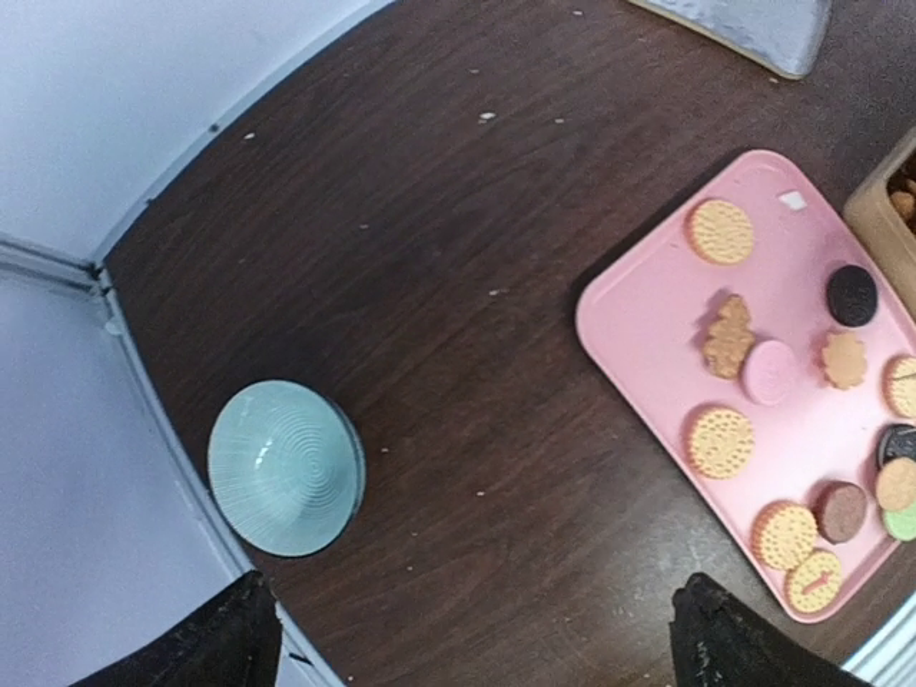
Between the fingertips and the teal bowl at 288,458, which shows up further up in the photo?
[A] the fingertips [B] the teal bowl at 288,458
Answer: [B]
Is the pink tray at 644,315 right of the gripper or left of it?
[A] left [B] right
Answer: [B]
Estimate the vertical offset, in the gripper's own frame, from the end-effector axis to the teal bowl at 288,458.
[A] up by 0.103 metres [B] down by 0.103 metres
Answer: [B]
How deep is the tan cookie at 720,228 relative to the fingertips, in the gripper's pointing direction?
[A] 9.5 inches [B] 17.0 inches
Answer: [A]
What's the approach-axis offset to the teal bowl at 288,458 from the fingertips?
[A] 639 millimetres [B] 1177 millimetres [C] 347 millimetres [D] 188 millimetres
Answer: [D]
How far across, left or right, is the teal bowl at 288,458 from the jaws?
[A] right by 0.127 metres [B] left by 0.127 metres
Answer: [B]
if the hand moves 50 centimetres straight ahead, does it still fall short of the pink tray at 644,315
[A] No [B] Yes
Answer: [A]
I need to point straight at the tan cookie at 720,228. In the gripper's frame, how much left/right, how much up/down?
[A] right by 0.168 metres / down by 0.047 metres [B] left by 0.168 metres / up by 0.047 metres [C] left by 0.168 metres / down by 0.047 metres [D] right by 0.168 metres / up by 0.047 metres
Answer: [D]
